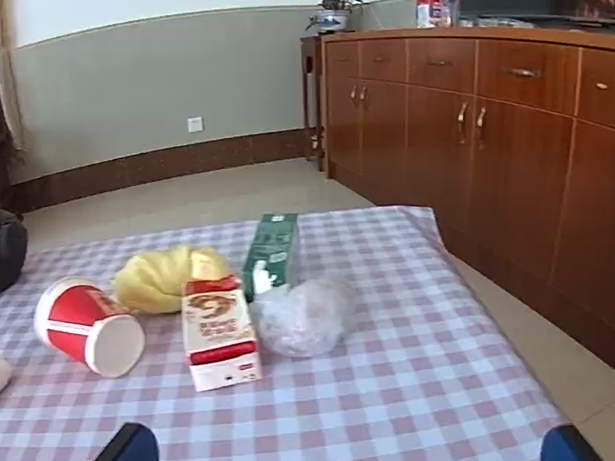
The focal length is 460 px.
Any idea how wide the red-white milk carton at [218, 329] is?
~5.2 cm
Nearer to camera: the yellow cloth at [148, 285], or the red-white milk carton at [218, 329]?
the red-white milk carton
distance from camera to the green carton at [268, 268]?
~36.7 cm
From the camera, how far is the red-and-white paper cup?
~30.9 cm
